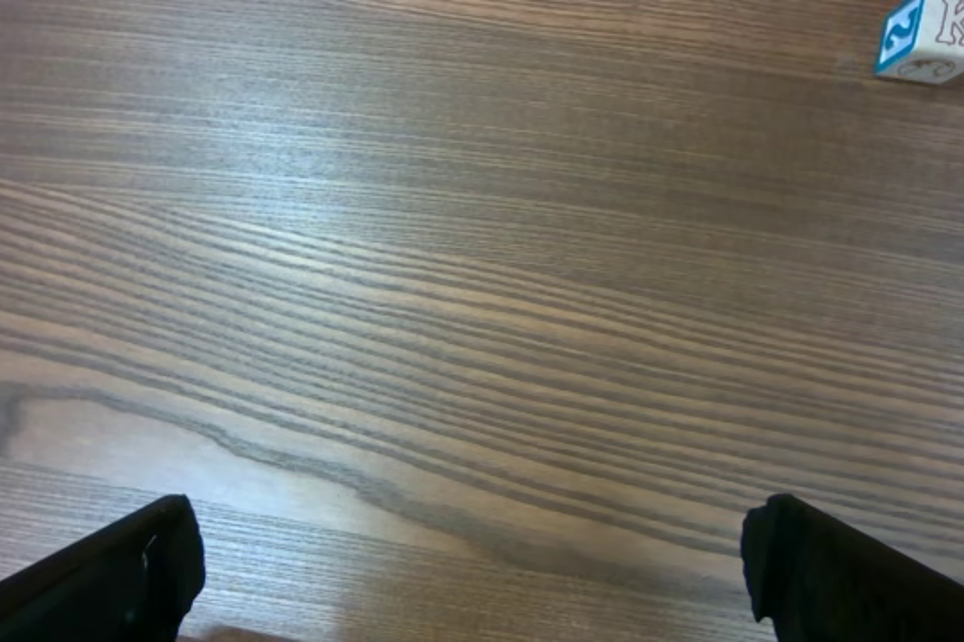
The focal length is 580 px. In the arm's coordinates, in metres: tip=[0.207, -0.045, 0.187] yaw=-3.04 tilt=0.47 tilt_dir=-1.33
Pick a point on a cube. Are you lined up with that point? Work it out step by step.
Cube: pixel (938, 29)
Spot straight below the gripper: (506, 393)
Error right in the picture: about 0.188 m
Error up in the picture: about 0.166 m
Picture right, in the arm's axes = (cos(yaw), sin(yaw)) = (cos(-3.04), sin(-3.04)) = (-0.995, -0.101)
Picture up, in the arm's axes = (-sin(yaw), cos(yaw)) = (0.101, -0.995)
Move = error right * picture right + error up * picture up = 0.188 * (-0.995, -0.101) + 0.166 * (0.101, -0.995) = (-0.170, -0.184) m
New position = tip + move = (0.207, -0.045) + (-0.170, -0.184) = (0.037, -0.229) m
Distance to move = sqrt((-0.170)^2 + (-0.184)^2) = 0.251 m
Lined up (within 0.02 m)? 0.251 >= 0.02, so no
